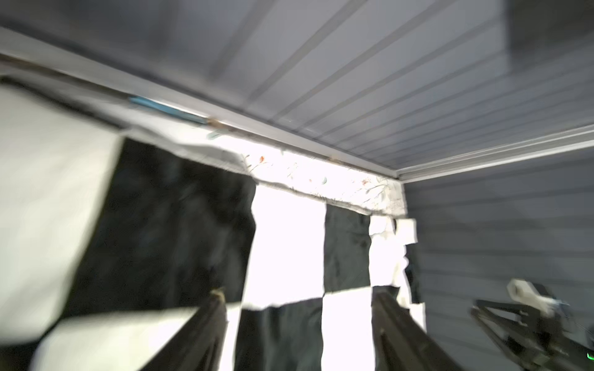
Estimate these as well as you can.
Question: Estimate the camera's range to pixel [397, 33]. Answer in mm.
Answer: approximately 200 millimeters

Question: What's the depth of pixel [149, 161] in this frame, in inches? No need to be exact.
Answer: approximately 8 inches

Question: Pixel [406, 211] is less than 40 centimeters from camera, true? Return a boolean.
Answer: false

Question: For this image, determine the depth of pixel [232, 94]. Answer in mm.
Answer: approximately 275 millimeters

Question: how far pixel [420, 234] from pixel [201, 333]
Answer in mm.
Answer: approximately 734 millimeters

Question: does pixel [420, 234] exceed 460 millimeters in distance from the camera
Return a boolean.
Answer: true

